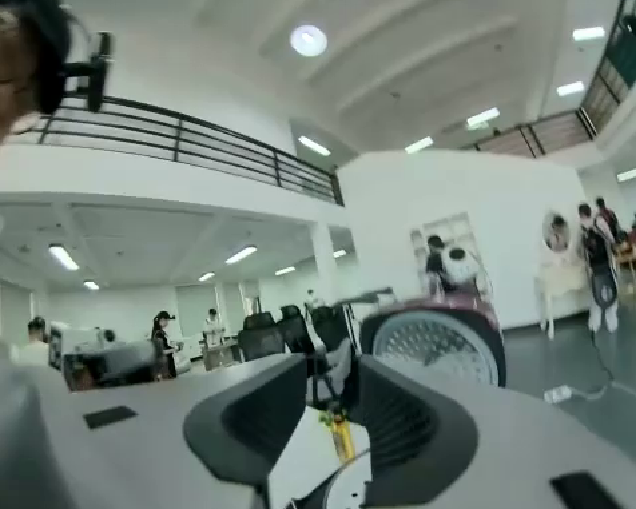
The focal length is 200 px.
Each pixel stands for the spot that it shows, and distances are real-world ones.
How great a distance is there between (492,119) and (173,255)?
10602 mm

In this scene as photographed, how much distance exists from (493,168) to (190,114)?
4422 millimetres

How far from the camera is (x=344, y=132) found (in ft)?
17.623

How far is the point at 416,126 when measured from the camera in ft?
19.709

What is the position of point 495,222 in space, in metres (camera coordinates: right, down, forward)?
(2.525, -0.486, 2.261)

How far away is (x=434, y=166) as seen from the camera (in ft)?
9.191

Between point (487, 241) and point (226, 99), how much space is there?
15.244 ft

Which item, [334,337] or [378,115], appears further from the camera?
[378,115]

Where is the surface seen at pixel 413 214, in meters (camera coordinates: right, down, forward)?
(1.568, -0.675, 3.078)

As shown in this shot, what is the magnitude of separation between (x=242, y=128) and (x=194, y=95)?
925 millimetres

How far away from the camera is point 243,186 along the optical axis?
2446 millimetres

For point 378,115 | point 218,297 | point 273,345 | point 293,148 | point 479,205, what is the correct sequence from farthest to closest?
point 218,297
point 378,115
point 293,148
point 479,205
point 273,345

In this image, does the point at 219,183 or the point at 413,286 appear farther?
the point at 413,286

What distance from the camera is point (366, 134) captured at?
635.7 centimetres

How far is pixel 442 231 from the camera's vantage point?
2.741 metres

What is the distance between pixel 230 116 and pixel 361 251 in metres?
3.314

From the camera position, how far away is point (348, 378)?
153.2cm

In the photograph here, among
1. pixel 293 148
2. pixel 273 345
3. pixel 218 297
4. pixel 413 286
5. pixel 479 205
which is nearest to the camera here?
pixel 273 345

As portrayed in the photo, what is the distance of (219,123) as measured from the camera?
2634 millimetres

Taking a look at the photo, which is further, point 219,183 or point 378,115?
point 378,115

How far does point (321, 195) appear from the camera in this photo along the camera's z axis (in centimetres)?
409.0

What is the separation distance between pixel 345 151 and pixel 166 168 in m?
5.310

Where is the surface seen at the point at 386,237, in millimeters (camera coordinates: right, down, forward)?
(1215, -315, 3431)
